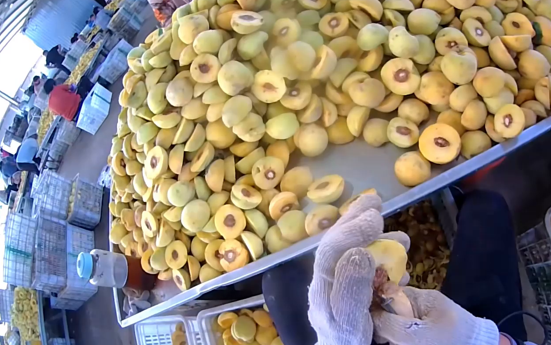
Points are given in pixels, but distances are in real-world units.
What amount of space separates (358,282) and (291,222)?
0.325 m

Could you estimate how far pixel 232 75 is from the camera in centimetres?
50.4

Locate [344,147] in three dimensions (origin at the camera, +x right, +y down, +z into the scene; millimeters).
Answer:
(144, -54, 564)

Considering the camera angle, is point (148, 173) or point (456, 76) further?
point (148, 173)

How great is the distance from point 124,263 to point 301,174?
528 millimetres

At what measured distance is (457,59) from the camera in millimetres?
364

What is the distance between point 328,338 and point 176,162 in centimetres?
50.1

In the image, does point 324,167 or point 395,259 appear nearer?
point 395,259

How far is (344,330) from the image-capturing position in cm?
18.1

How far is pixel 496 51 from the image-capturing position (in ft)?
1.136

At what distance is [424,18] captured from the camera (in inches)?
16.27

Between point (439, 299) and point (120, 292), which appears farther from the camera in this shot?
point (120, 292)

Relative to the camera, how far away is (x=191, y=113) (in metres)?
0.575

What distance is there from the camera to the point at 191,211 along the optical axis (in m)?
0.552

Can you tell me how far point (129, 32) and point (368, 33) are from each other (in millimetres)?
4667

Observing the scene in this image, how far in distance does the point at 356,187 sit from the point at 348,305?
357mm

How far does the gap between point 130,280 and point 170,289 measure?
16.1cm

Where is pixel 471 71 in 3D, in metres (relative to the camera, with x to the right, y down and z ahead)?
(0.335, -0.197, 0.369)

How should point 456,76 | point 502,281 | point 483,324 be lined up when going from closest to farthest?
point 483,324, point 502,281, point 456,76

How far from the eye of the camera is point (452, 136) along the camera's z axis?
407 mm

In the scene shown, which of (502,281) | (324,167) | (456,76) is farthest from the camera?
(324,167)

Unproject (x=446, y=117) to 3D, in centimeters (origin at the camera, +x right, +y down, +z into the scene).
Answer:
(32.5, -11.8, 44.4)

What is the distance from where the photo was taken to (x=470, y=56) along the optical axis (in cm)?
35.3
